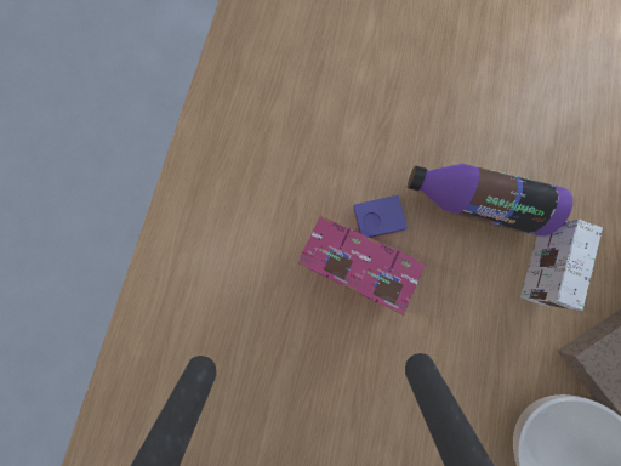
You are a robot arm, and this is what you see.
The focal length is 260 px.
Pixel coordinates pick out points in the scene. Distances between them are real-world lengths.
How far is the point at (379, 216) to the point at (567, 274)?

0.205 m

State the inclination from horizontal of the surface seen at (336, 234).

0 deg

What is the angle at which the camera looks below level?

79 deg

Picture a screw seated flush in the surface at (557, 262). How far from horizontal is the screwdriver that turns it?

0 deg

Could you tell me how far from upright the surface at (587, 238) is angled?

90 deg

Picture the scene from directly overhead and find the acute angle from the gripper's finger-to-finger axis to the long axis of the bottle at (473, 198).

18 deg

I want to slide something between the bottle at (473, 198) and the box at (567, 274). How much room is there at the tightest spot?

0.010 m

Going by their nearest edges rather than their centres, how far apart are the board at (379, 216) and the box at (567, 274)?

0.158 m

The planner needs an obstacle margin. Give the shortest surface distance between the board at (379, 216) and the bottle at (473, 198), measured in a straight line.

0.015 m

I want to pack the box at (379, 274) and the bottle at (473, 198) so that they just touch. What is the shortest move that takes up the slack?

0.083 m

